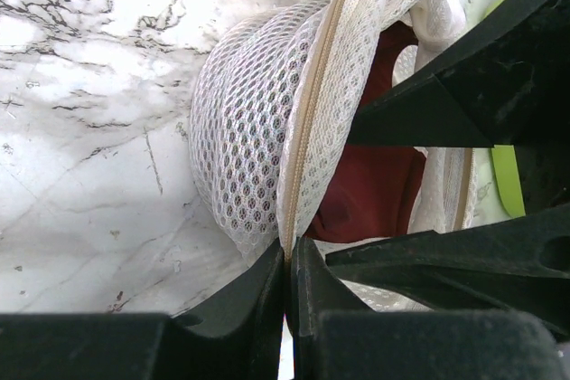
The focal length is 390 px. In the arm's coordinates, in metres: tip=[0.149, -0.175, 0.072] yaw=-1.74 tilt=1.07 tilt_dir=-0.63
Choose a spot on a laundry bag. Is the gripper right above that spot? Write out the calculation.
Laundry bag: pixel (285, 71)
Where the gripper would land: (211, 234)
Error right in the picture ≈ -0.014 m, ignoring height (the point only appears right of the landing spot because of the viewpoint)
Error up in the picture ≈ 0.058 m
Picture right, in the arm's axes = (cos(yaw), sin(yaw)) = (cos(-1.74), sin(-1.74)) = (-0.168, -0.986)
Picture up, in the arm's axes = (-sin(yaw), cos(yaw)) = (0.986, -0.168)
Move = error right × picture right + error up × picture up = -0.014 × (-0.168, -0.986) + 0.058 × (0.986, -0.168) = (0.060, 0.004) m
New position = tip + move = (0.149, -0.175) + (0.060, 0.004) = (0.209, -0.171) m
Distance to move = √(0.060² + 0.004²) = 0.060 m
Lined up (within 0.02 m)? 0.060 ≥ 0.02, so no
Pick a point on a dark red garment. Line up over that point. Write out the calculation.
Dark red garment: pixel (366, 206)
Where the gripper would land: (211, 234)
Error right in the picture ≈ 0.081 m
Error up in the picture ≈ 0.014 m
Picture right, in the arm's axes = (cos(yaw), sin(yaw)) = (cos(-1.74), sin(-1.74)) = (-0.168, -0.986)
Picture up, in the arm's axes = (-sin(yaw), cos(yaw)) = (0.986, -0.168)
Move = error right × picture right + error up × picture up = 0.081 × (-0.168, -0.986) + 0.014 × (0.986, -0.168) = (0.000, -0.082) m
New position = tip + move = (0.149, -0.175) + (0.000, -0.082) = (0.149, -0.257) m
Distance to move = √(0.000² + (-0.082)²) = 0.082 m
Lined up before moving (within 0.02 m)? 0.082 ≥ 0.02, so no
